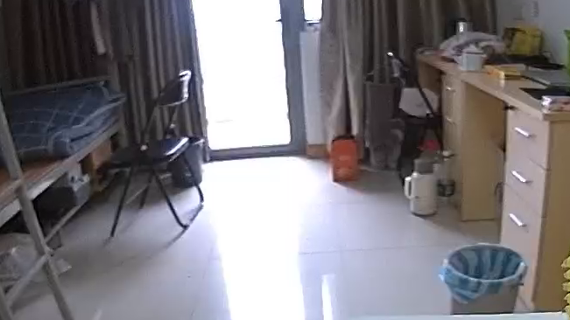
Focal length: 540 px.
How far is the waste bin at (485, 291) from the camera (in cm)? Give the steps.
Real size ≈ 25.5 cm
Edges: (440, 278), (523, 278)
Apparent size = 523 - 440 = 83 px
Distance from the camera = focal length * real size / apparent size = 540 * 25.5 / 83 = 165.9 cm
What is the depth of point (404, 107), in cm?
296.2
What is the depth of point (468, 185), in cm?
251.7
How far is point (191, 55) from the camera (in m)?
3.454
